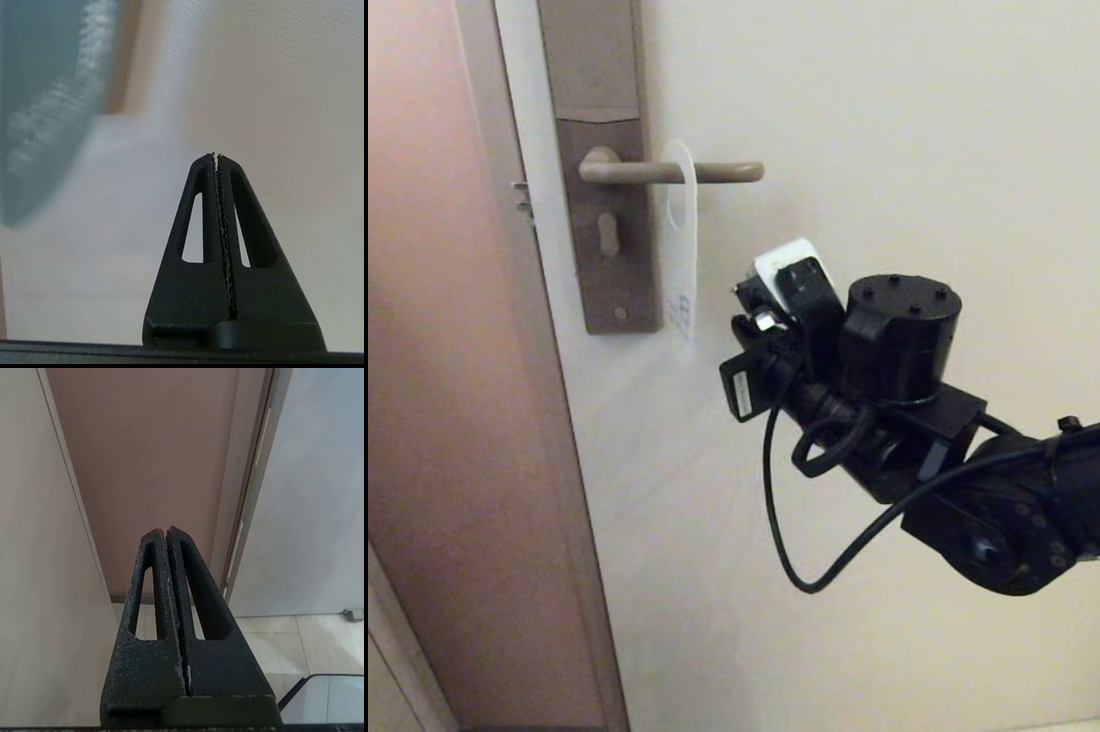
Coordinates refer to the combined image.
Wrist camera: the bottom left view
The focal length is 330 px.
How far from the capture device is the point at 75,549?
0.470 meters

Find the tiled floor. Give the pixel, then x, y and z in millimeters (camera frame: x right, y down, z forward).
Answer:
[342,641], at (370, 215, 817)

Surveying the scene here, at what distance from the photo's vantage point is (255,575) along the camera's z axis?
0.725 metres

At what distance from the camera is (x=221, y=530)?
65.0 centimetres

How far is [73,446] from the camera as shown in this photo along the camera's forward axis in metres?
0.535

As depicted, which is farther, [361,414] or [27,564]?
[361,414]

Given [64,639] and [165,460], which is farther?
[165,460]

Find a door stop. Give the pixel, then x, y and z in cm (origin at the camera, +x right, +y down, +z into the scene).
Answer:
(355, 615), at (40.9, 15.5, 83.9)

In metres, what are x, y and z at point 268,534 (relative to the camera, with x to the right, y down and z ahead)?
(0.155, -0.028, 0.628)

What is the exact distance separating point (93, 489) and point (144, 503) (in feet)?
0.332

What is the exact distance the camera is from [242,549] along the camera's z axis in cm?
65.3

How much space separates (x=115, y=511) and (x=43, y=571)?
1.062 ft

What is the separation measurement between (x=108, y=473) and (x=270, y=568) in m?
0.382

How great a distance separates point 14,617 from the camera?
27.7 centimetres

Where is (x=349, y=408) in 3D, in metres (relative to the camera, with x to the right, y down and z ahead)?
(0.209, -0.179, 0.447)

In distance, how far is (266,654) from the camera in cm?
79.0

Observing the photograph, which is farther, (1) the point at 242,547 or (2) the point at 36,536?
(1) the point at 242,547

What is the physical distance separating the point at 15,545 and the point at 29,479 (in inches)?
2.90

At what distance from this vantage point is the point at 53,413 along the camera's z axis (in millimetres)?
394
